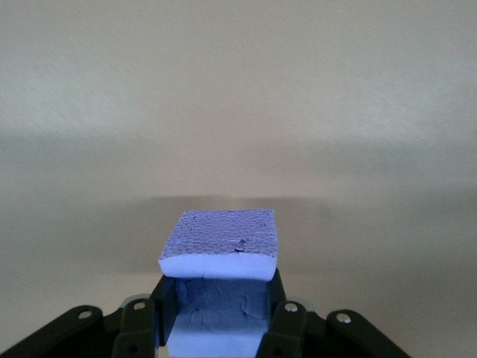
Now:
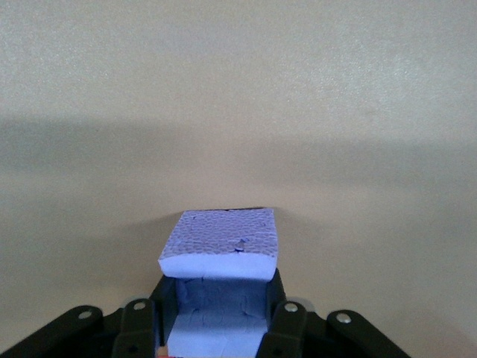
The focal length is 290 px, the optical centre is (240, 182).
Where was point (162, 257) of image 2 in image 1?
moved
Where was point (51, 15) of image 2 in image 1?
[326, 232]
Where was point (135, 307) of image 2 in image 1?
on the gripper
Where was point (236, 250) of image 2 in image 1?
moved
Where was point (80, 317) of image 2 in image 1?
on the gripper
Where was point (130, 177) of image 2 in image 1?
hidden
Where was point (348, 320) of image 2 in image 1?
on the gripper
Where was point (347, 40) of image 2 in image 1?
out of view
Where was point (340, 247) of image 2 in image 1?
out of view
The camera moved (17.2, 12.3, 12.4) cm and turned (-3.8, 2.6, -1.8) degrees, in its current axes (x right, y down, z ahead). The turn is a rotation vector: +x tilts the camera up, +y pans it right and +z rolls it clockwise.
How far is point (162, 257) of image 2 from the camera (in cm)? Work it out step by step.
Same point in image 1: it moved, so can't triangulate
Estimated depth ≈ 13.9 cm
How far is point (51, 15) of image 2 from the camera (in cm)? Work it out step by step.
Same point in image 1: (326, 232)
Lens distortion: small
With the camera's turn undone = (326, 232) rotated by (3.8, -2.6, 1.8) degrees = (310, 214)
Disparity in x = 310 - 51 = 259 px
Pixels from centre = 310 - 240 = 70 px
Depth = (focal length * move right - pixels from centre * move ahead) / disparity = (290 * 17.2 - 70 * 12.4) / 259 = (4988 - 868) / 259 = 4120 / 259 = 15.9 cm
